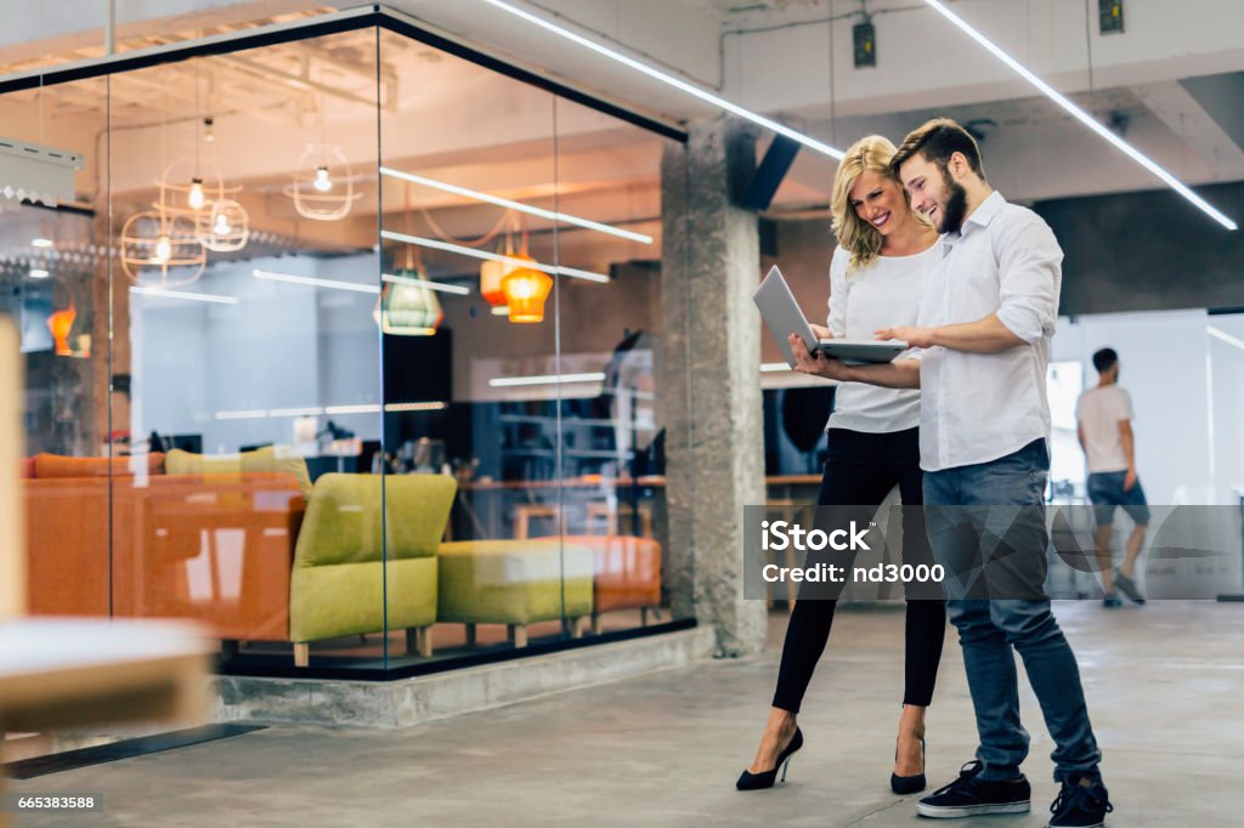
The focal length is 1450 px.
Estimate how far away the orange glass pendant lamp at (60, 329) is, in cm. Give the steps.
Endpoints: (70, 304), (63, 355)
Real size ≈ 31.4 cm
Size in pixels = √((70 − 63)² + (355 − 304)²) = 51 px
Depth = focal length × real size ÷ size in pixels = 1450 × 31.4 ÷ 51 = 892.7 cm
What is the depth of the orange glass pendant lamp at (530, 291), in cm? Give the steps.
Endpoints: (527, 268), (527, 323)
Real size ≈ 28.4 cm
Size in pixels = 323 − 268 = 55 px
Depth = focal length × real size ÷ size in pixels = 1450 × 28.4 ÷ 55 = 748.7 cm
